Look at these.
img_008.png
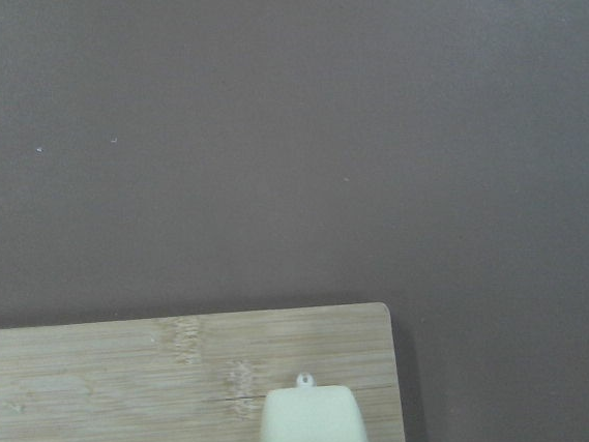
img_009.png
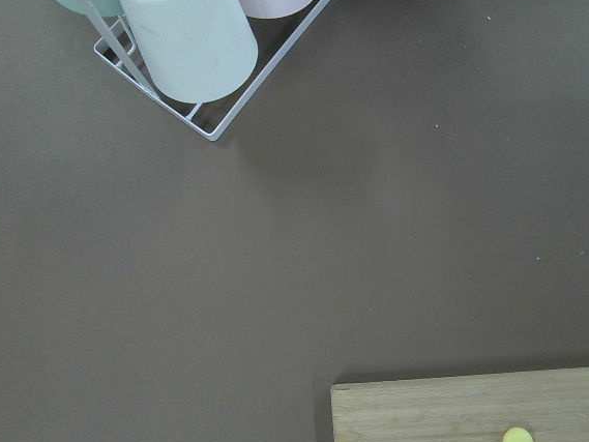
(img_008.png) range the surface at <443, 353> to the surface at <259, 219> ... 0.104 meters
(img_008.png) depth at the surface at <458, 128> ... 0.243 meters
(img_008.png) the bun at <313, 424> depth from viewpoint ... 0.153 meters
